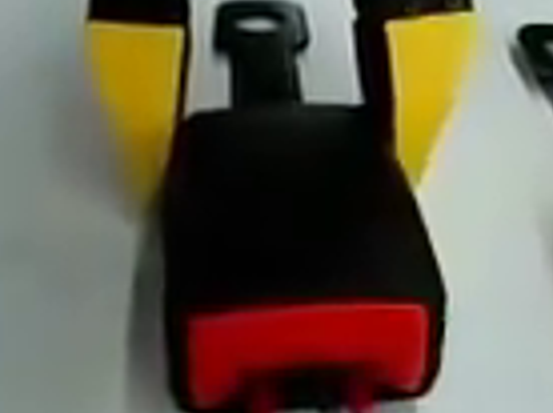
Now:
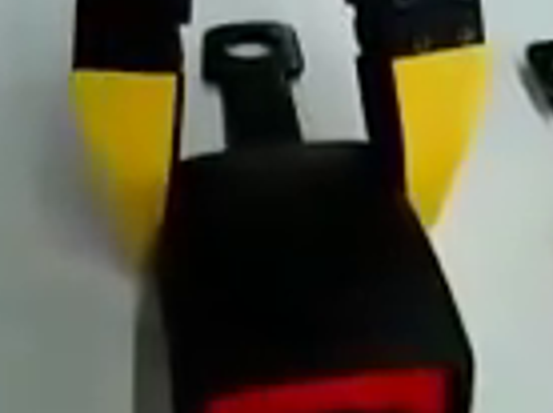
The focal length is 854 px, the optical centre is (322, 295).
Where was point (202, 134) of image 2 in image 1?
[208, 92]
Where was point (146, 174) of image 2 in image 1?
[152, 123]
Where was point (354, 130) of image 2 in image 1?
[350, 93]
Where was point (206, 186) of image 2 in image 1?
[209, 137]
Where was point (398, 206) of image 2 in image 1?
[386, 157]
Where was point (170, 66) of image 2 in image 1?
[178, 19]
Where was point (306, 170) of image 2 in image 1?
[303, 127]
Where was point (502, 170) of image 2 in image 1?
[490, 141]
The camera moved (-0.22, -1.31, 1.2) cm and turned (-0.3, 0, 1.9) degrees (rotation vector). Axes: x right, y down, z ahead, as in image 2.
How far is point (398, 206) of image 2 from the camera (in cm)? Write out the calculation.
In image 1: (386, 157)
Lens distortion: small
Without the rotation = (386, 157) rotated by (0.3, 0, -1.9) degrees = (381, 150)
Parallax in y = 150 - 206 = -56 px
Pixels from centre = 150 - 295 = -145 px
Depth = (focal length * move down - pixels from centre * move ahead) / parallax = (854 * (-1.31) - (-145) * 1.2) / (-56) = (-1118.74 - (-174)) / (-56) = -944.74 / (-56) = 16.9 cm
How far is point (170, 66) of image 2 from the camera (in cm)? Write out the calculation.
In image 1: (178, 19)
Lens distortion: too large to triangulate
Depth: about 15.9 cm
